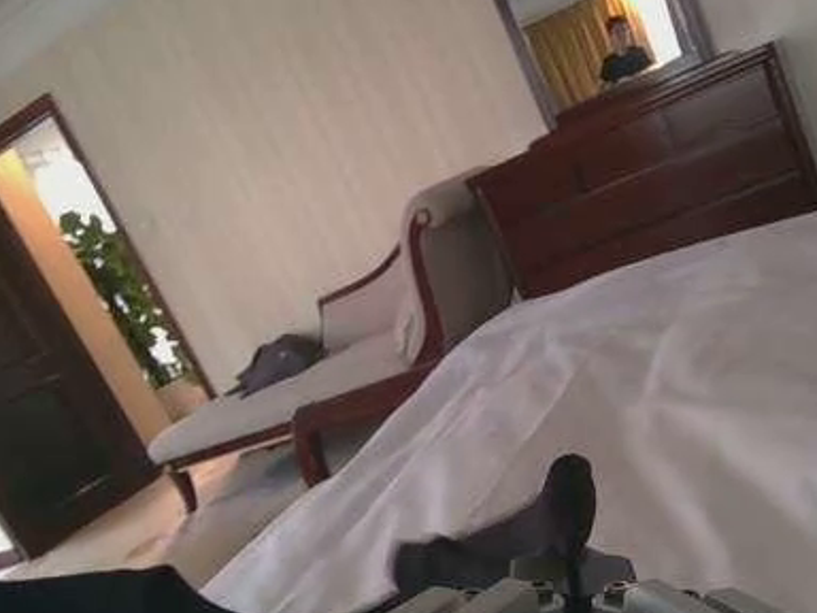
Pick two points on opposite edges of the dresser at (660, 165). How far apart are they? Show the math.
Real size ≈ 113.2 cm
Edges: (490, 219), (799, 122)
Size in the image = √((799 - 490)² + (219 - 122)²) = 324 px
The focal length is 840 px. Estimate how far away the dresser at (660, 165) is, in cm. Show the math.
Distance from the camera = focal length · real size / size in the image = 840 · 113.2 / 324 = 293.5 cm
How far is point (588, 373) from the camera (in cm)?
98.5
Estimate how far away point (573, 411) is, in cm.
89.3
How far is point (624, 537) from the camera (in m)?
0.606
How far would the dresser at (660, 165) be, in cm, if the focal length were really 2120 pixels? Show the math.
Distance from the camera = focal length · real size / size in the image = 2120 · 113.2 / 324 = 740.7 cm
